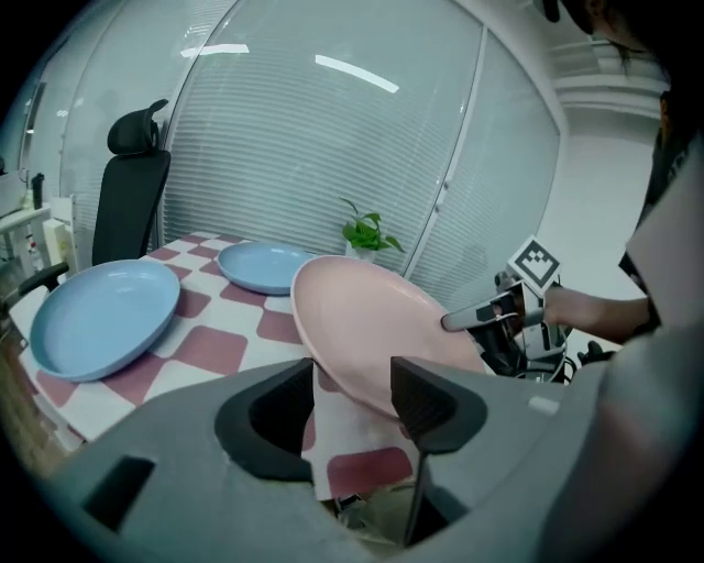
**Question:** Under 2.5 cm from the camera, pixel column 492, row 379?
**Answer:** No.

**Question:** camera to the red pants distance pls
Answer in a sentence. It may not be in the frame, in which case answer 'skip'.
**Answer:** skip

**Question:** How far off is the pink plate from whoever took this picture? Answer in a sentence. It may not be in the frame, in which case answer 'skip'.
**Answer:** Its depth is about 16.0 cm.

